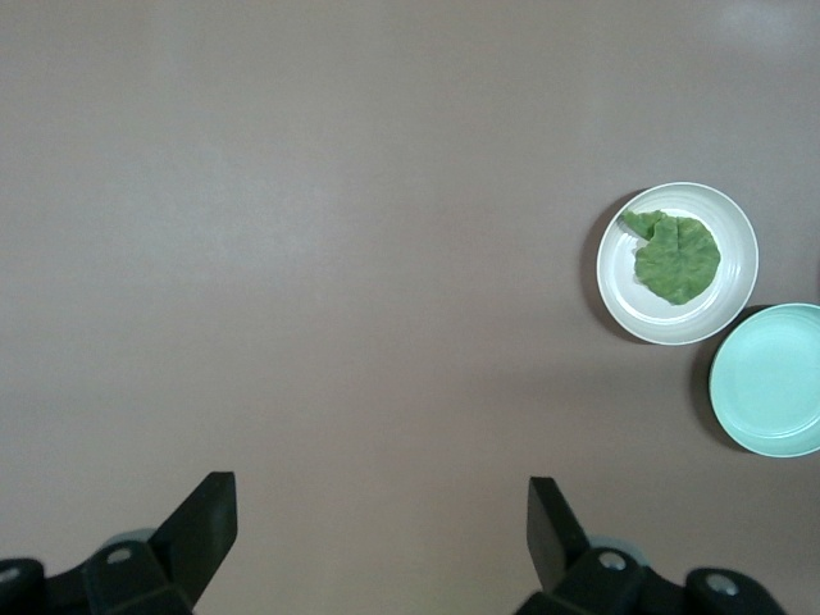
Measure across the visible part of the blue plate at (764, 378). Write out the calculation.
Actual size: about 18.6 cm
Opposite edges: (764, 310), (764, 454)
Size in pixels = 454 - 310 = 144 px
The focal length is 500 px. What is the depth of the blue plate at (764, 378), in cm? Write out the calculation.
Distance = focal length * actual size / size in pixels = 500 * 18.6 / 144 = 64.6 cm
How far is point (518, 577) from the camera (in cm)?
67.0
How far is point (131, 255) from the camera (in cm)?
61.9
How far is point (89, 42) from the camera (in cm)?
59.1
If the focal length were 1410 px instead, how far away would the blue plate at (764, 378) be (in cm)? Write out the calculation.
Distance = focal length * actual size / size in pixels = 1410 * 18.6 / 144 = 182.1 cm
